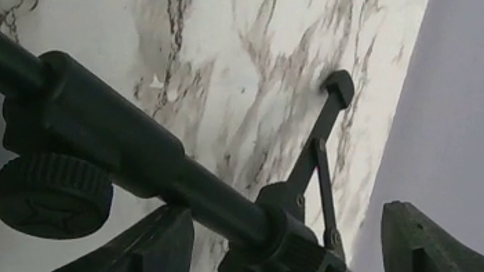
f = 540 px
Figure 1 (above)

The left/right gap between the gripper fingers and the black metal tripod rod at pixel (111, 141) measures 0.037 m to the left.
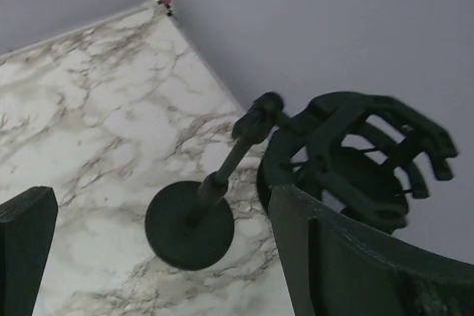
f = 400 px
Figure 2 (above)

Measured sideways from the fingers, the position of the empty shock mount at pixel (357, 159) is 0.120 m to the right.
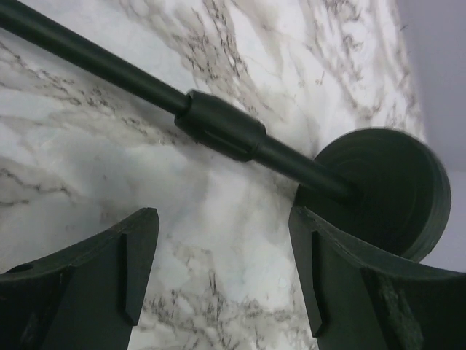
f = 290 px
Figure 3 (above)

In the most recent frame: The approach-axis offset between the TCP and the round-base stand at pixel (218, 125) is 0.024 m.
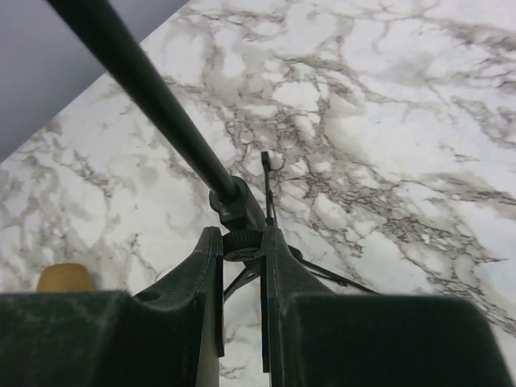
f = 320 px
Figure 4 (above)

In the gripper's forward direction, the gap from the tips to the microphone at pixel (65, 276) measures 0.047 m.
